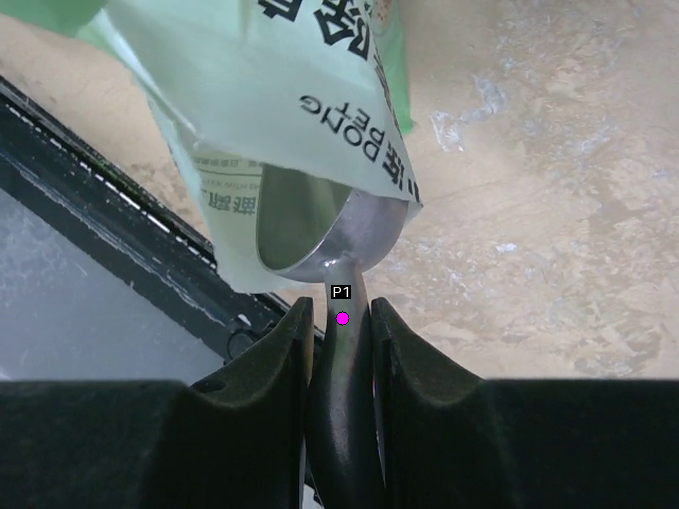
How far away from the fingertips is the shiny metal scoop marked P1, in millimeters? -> 20
